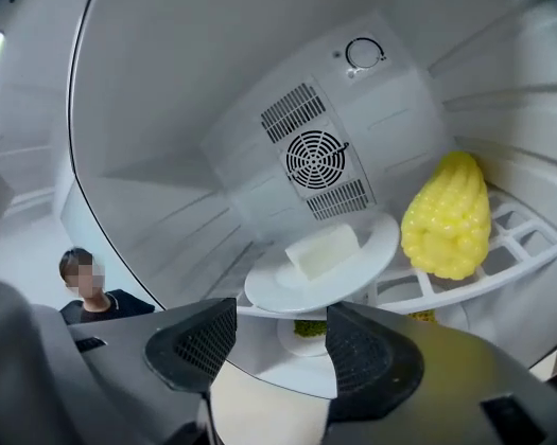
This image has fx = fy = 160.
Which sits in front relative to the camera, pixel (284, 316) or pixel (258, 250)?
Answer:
Pixel (284, 316).
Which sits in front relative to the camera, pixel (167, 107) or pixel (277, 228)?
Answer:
Pixel (167, 107).
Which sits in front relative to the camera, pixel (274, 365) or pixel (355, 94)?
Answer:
Pixel (355, 94).
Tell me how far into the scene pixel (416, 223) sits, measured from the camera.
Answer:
65 mm.
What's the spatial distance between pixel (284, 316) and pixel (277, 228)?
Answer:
188 mm.
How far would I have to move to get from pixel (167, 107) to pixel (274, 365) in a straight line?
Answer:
397 mm.
